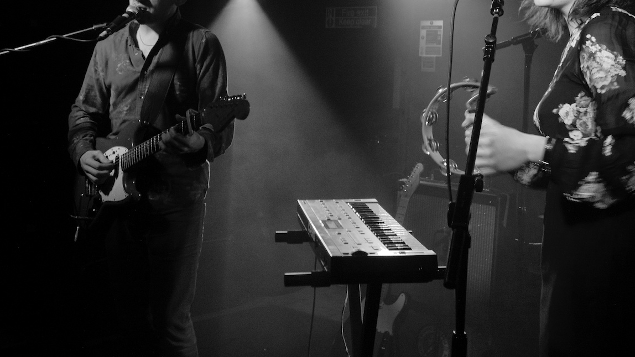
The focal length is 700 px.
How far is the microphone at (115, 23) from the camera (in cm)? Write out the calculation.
Edges: (97, 37), (136, 11)
True size across the line of sight ~ 21.0 cm
Apparent size = sqrt((136 - 97)**2 + (37 - 11)**2) = 47 px
Depth = focal length * true size / apparent size = 700 * 21.0 / 47 = 312.8 cm
